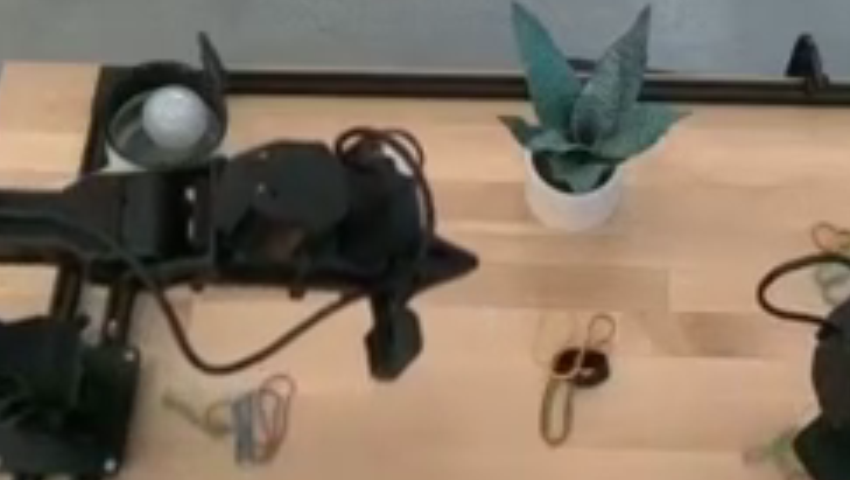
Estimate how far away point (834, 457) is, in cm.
80.6
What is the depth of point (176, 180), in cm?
74.7
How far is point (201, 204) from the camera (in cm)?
71.8
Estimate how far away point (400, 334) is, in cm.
76.5
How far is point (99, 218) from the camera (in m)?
0.707
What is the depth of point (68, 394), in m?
0.915
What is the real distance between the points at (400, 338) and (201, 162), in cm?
17.6
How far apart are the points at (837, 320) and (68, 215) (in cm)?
54.2
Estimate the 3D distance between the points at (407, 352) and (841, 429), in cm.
32.1
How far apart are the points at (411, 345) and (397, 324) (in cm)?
1.9
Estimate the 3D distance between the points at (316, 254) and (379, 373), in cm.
9.5
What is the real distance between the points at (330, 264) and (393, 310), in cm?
5.5
